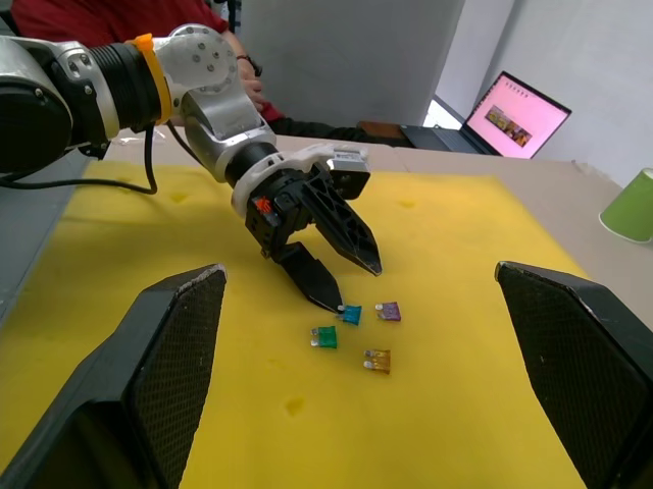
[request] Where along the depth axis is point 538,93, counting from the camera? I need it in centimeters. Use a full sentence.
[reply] Point 538,93 lies at roughly 115.5 cm from the camera.
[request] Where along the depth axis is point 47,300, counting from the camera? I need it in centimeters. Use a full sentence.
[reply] Point 47,300 lies at roughly 27.7 cm from the camera.
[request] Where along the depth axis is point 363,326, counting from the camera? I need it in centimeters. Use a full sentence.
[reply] Point 363,326 lies at roughly 31.0 cm from the camera.
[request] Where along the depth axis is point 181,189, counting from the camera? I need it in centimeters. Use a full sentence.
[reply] Point 181,189 lies at roughly 40.0 cm from the camera.
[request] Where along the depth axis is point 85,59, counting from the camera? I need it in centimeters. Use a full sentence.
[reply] Point 85,59 lies at roughly 25.5 cm from the camera.
